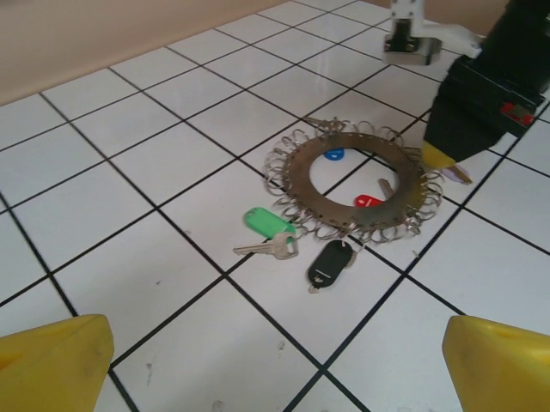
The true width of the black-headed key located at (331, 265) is 0.022 metres.
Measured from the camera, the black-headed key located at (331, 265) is 0.267 metres away.
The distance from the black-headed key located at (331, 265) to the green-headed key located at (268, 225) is 0.065 metres.
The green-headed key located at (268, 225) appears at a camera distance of 0.295 metres.
